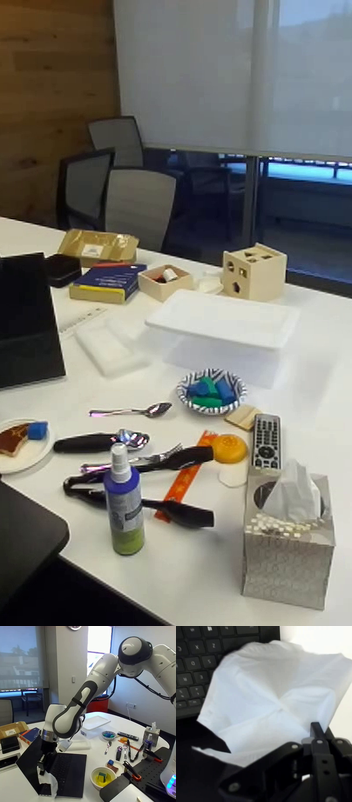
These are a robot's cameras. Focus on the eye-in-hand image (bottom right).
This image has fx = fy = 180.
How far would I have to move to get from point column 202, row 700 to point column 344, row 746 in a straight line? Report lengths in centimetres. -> About 20.5 centimeters.
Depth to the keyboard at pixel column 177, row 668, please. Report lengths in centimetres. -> The depth is 23.5 centimeters.
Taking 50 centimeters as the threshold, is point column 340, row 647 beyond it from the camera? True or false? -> False
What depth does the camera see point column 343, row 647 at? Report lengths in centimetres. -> It's about 27.9 centimeters away.
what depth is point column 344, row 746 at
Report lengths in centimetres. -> Depth: 11.6 centimeters.
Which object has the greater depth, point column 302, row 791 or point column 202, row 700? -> Point column 202, row 700 is deeper.
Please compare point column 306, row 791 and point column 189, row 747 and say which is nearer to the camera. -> Going with point column 306, row 791.
